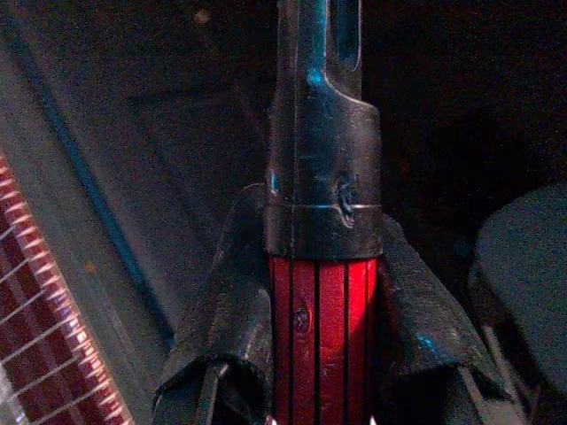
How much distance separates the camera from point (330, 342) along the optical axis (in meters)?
0.061

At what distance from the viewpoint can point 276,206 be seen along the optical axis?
0.064m

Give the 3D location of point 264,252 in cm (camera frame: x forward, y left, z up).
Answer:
(6.7, 0.4, -0.8)

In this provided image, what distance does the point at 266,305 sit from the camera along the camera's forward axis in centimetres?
6.0

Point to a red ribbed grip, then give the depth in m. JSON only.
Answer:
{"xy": [321, 336], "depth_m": 0.061}

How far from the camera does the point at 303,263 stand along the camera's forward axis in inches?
2.39

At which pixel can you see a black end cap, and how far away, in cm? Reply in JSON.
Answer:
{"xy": [323, 169], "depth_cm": 6.0}

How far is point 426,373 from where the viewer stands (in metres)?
0.053

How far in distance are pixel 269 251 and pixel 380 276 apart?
0.067 feet

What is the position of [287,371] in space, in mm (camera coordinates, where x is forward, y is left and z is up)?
(63, 0, -29)

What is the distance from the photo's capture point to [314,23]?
6.1cm

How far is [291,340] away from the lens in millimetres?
62

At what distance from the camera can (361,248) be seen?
0.061 meters
